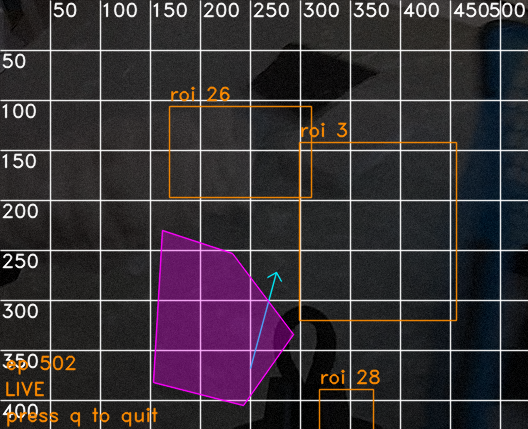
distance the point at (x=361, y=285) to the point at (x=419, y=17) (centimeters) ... 36.1
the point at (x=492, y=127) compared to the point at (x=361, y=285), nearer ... point at (x=492, y=127)
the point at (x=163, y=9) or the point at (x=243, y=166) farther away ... point at (x=163, y=9)
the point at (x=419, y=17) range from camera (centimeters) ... 44.3
